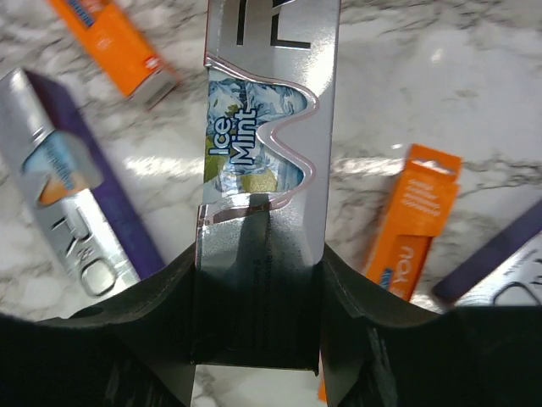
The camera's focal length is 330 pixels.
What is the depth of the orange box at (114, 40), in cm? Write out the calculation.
Physical span ≈ 3.5 cm
Opposite edges: (94, 58), (132, 25)
Span in pixels = sqrt((132 - 94)^2 + (58 - 25)^2) = 50 px
Distance from the camera = focal length * physical span / span in pixels = 330 * 3.5 / 50 = 23.1 cm
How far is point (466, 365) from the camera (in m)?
0.04
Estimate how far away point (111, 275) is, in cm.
22.1
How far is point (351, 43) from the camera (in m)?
0.24
